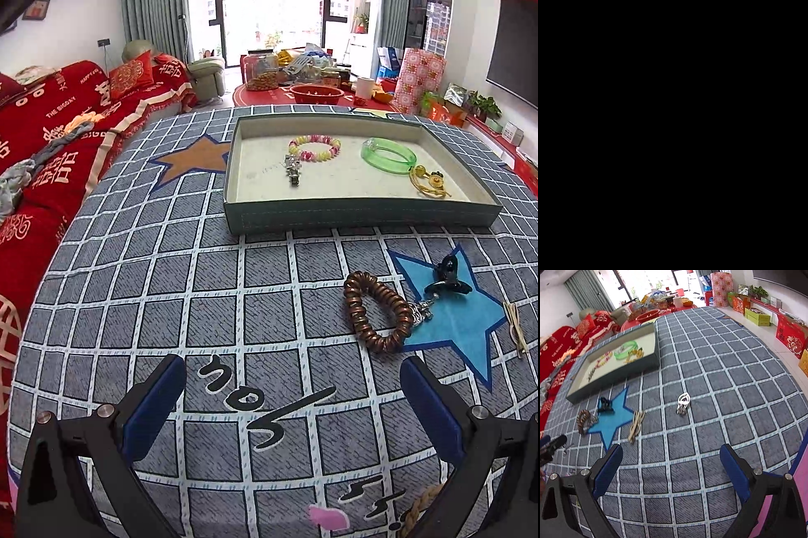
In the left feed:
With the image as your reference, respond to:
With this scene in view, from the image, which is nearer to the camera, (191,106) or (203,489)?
(203,489)

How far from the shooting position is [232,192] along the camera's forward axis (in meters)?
0.230

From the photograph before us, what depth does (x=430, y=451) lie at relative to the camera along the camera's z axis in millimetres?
100

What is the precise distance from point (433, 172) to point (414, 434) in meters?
0.287

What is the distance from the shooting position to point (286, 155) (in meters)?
0.278

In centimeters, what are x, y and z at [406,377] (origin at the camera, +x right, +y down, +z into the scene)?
(5.6, 4.5, 8.7)

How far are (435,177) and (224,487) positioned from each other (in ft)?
1.166

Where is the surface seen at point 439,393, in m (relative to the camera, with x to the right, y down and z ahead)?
(0.058, 0.042, 0.066)

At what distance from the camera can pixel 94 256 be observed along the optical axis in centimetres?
21.9

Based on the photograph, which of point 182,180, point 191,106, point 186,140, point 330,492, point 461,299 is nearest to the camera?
point 330,492

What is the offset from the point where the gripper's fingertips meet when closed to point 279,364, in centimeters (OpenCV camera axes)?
(-0.6, 1.6, 2.0)

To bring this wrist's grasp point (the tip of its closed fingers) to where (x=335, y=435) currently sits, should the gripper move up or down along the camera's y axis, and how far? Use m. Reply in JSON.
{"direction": "down", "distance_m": 0.051}

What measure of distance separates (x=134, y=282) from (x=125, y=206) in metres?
0.128

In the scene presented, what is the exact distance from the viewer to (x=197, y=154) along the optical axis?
1.052 feet

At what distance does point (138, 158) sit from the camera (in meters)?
0.344

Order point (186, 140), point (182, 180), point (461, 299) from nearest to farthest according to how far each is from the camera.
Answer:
point (461, 299)
point (182, 180)
point (186, 140)

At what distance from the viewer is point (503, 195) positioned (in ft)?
0.840

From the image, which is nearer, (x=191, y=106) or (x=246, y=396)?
(x=246, y=396)

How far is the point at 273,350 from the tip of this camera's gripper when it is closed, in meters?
0.028

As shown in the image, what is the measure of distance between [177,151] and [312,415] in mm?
367

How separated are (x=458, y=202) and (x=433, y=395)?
0.198 meters

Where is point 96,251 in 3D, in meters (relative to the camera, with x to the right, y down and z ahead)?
(-0.182, -0.021, 0.224)

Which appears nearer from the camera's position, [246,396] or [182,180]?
[246,396]

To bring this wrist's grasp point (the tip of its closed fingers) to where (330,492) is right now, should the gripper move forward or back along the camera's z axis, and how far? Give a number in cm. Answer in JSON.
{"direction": "back", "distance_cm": 3.2}

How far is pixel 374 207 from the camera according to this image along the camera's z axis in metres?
0.192

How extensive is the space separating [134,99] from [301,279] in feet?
5.484

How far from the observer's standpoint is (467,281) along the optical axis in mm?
171
